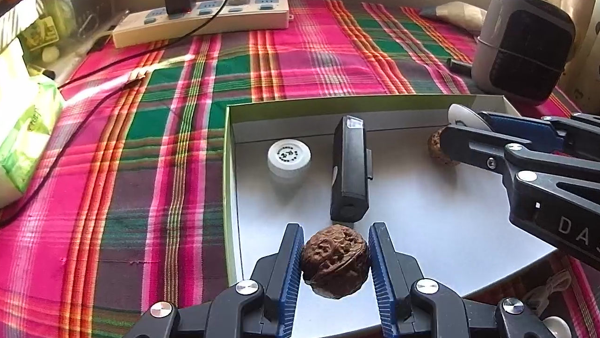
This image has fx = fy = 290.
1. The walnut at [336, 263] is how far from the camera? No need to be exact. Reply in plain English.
Approximately 4 in.
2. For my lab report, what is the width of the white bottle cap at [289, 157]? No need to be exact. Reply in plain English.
It measures about 1 in.
